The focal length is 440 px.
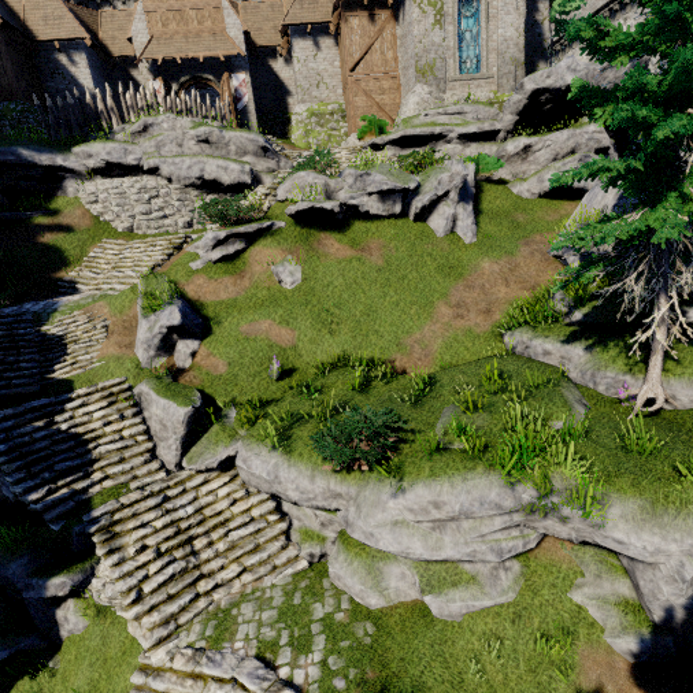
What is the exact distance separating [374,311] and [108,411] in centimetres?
885

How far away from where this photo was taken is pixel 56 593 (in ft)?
30.9

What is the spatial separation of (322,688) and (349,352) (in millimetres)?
9240

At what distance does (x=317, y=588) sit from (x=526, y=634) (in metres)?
4.39

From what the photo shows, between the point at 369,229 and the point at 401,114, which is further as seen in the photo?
the point at 401,114

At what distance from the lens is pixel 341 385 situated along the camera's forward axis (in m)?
13.2

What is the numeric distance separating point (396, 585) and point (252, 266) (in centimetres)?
1212

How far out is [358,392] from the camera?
12.7 meters

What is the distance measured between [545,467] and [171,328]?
37.2 ft

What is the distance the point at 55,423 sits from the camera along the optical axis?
12376mm

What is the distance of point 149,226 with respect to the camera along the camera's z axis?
21880mm

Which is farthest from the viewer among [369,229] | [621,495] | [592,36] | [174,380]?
[369,229]

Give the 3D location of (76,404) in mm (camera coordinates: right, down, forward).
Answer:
(-7823, 1743, 12851)

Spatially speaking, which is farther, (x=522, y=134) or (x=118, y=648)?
(x=522, y=134)

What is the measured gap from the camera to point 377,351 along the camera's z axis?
14332 millimetres

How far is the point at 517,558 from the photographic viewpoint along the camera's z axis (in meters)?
7.74

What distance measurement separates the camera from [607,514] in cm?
651

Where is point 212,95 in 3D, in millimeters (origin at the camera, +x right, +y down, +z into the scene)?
(-11996, -22514, 41965)

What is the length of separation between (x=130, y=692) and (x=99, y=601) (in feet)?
7.40

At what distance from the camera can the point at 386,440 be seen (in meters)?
9.37

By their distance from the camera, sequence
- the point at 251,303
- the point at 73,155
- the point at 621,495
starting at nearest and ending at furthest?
the point at 621,495 → the point at 251,303 → the point at 73,155

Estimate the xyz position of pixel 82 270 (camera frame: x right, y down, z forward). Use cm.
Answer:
(-1136, -319, 1961)

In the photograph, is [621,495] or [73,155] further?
[73,155]
